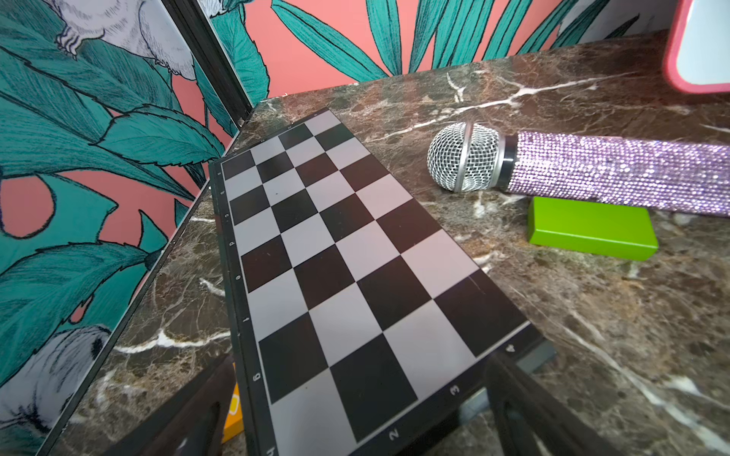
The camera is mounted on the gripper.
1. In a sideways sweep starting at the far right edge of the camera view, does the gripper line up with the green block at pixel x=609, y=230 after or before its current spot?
Before.
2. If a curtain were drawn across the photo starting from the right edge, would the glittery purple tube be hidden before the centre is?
Yes.
